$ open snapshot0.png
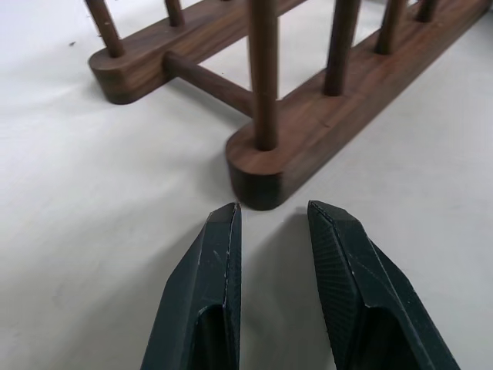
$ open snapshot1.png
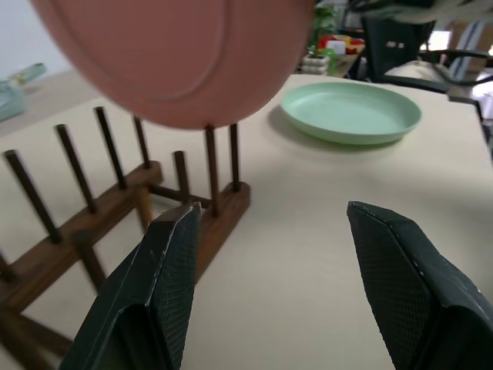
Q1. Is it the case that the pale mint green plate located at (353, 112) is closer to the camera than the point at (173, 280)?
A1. No.

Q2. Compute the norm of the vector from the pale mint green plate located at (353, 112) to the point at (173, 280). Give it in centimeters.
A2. 45.1

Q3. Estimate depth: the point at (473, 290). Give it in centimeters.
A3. 6.0

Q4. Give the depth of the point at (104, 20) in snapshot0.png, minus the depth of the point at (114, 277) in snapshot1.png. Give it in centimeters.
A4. 7.7

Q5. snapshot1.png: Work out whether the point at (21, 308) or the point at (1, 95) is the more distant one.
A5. point at (1, 95)

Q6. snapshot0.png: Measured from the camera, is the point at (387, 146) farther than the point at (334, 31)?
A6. Yes.

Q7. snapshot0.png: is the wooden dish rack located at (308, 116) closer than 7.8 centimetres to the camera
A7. No.

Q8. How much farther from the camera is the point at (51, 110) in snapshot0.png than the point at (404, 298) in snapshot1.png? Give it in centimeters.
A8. 8.7

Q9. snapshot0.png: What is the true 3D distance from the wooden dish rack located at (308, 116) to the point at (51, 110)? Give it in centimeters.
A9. 13.2

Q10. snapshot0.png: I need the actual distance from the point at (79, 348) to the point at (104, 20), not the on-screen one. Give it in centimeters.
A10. 13.9

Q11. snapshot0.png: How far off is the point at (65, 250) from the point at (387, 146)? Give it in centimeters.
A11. 12.7

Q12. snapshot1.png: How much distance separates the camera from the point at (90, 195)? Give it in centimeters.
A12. 25.6

